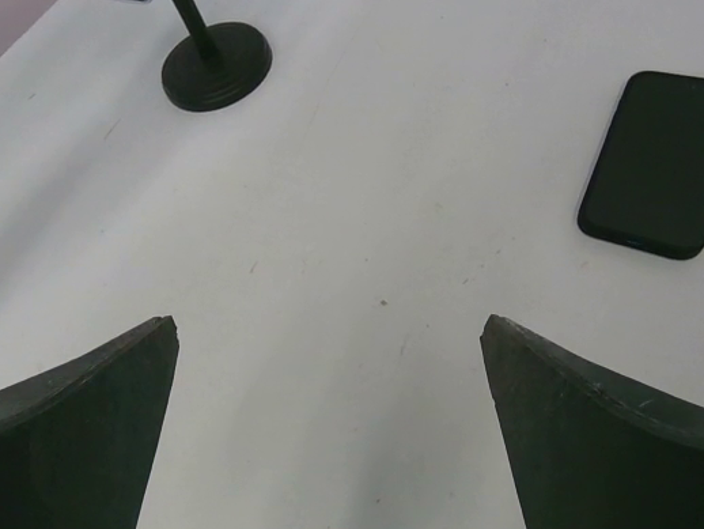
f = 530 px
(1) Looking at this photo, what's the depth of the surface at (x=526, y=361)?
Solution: 11.9 centimeters
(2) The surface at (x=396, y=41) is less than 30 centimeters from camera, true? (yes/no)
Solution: no
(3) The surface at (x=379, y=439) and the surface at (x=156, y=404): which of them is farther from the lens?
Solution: the surface at (x=379, y=439)
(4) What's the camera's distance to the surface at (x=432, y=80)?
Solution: 46.1 centimeters
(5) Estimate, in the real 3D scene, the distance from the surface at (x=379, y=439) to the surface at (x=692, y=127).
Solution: 30.3 centimeters
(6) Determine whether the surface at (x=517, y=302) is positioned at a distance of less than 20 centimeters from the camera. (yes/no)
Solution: no
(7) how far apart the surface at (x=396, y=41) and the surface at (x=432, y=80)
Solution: 6.7 centimeters
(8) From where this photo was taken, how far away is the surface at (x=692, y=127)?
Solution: 37.5 centimeters
